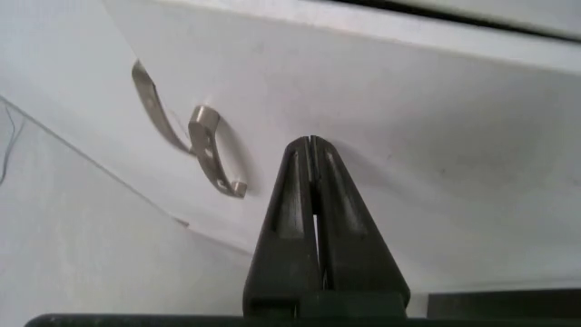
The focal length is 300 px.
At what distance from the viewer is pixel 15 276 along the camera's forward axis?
2.713ft

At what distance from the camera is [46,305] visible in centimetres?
79.4

